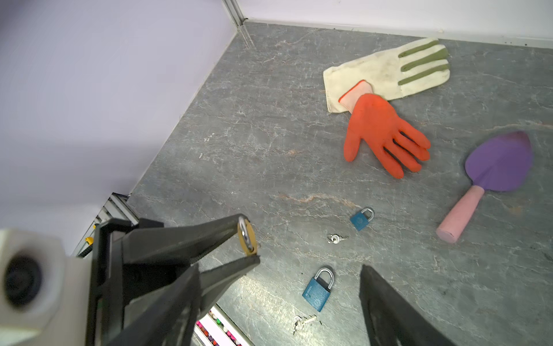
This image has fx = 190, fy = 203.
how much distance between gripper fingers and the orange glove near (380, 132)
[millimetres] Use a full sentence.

From the end effector fingertips to the orange glove near (380, 132) it is 371 millimetres.

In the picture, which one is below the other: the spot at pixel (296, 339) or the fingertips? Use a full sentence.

In the picture, the spot at pixel (296, 339) is below the fingertips.

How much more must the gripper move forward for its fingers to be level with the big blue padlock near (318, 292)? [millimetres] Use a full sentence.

In the pointing direction, the distance still to close between the jaws and the big blue padlock near (318, 292) is 145 millimetres.

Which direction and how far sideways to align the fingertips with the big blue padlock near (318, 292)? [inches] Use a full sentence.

Seen from the wrist camera, the big blue padlock near (318, 292) is offset from the fingertips by 2.8 inches right.

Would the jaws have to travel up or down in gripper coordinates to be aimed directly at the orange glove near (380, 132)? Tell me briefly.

It's down.

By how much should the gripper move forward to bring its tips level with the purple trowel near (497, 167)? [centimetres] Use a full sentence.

For the fingertips to be even with the purple trowel near (497, 167), the arm must advance 21.7 centimetres.

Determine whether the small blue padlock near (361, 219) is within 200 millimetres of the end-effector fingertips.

no

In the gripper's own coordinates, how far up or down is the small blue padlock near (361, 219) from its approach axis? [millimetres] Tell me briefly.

It's 152 millimetres down in the gripper's frame.

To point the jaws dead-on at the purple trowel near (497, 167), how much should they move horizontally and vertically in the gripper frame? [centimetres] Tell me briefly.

Shift 35.9 centimetres right and 5.7 centimetres down.

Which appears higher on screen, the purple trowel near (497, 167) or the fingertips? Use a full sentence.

In the photo, the purple trowel near (497, 167) appears higher than the fingertips.

